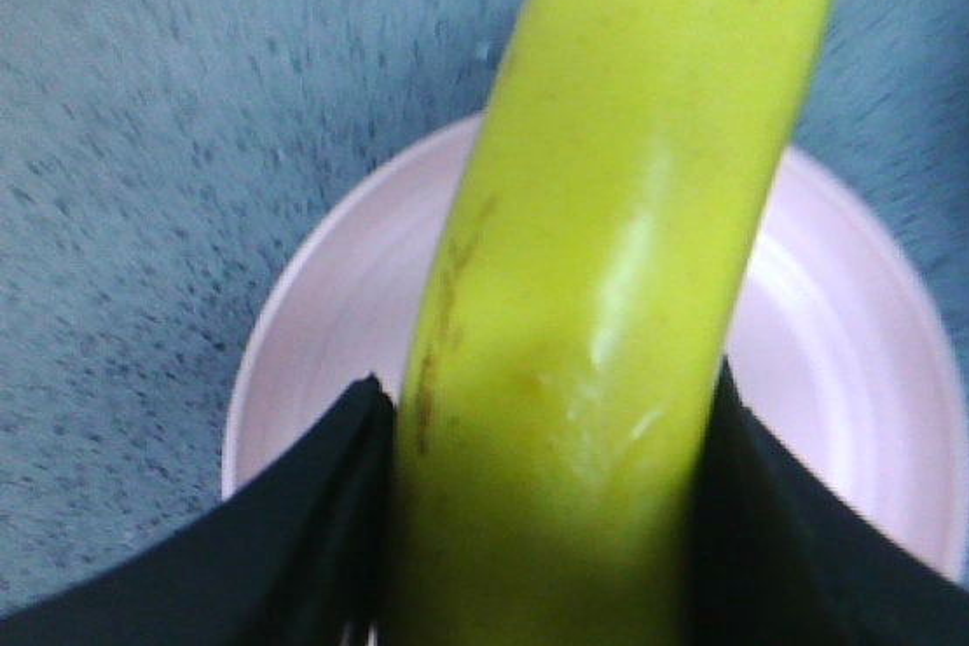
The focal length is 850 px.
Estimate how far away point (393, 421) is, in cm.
11.4
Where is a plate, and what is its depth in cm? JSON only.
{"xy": [844, 362], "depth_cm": 25.5}
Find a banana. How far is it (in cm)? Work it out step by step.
Location: (646, 100)
Edge pixels: (436, 259), (726, 322)
Size in pixels = sqrt((726 - 436)^2 + (322 - 259)^2) = 297 px
True size ≈ 3.7 cm
Distance from the camera = focal length * true size / size in pixels = 850 * 3.7 / 297 = 10.6 cm
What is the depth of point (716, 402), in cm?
11.3
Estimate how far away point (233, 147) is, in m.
0.253
